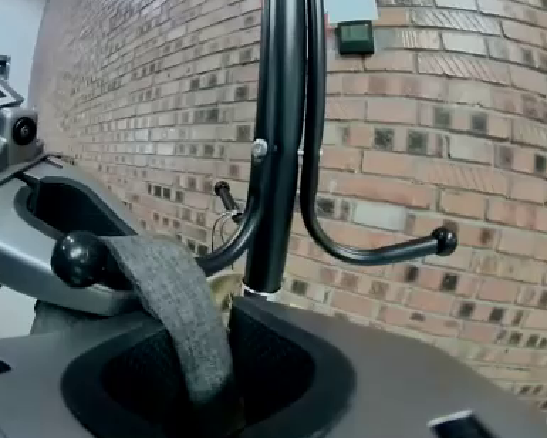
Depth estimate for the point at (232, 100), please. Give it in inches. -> The point at (232, 100) sits about 23.1 in away.
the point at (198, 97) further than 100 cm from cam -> No.
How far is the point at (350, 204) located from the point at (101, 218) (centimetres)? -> Somewhere around 51.9 cm.
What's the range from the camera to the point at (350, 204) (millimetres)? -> Somewhere near 534 mm.
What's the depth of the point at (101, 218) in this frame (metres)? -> It's about 0.113 m away.
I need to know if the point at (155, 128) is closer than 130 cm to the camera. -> Yes.
